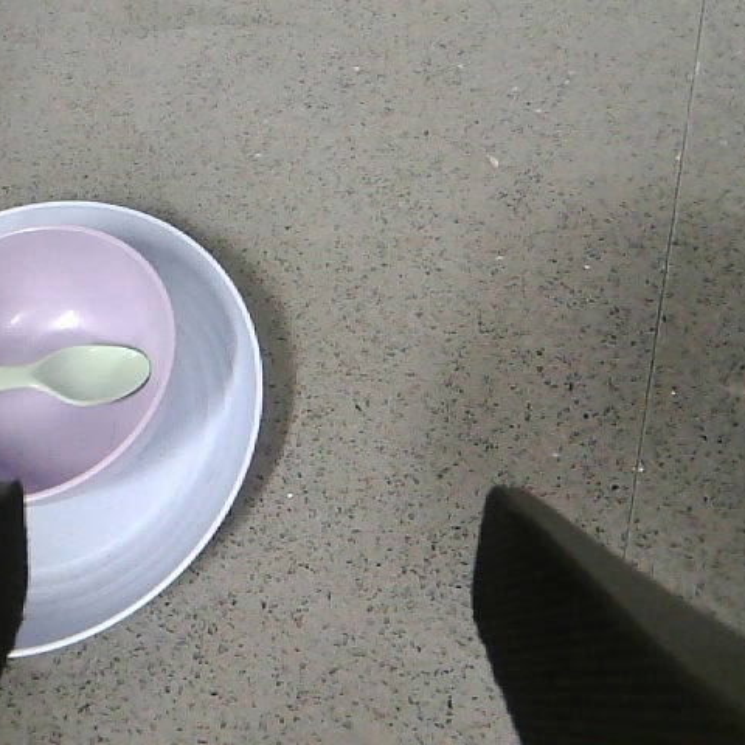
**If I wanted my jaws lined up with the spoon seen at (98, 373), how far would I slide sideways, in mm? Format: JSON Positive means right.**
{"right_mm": -77}

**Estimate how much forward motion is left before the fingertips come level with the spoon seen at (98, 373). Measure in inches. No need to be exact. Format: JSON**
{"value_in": 10}

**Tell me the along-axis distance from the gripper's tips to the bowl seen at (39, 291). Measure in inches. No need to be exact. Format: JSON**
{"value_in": 11}

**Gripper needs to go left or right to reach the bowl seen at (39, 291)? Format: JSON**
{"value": "left"}

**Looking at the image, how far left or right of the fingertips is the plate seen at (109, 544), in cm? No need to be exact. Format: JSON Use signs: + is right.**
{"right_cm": -7}

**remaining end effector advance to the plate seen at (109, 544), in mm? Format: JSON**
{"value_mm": 190}

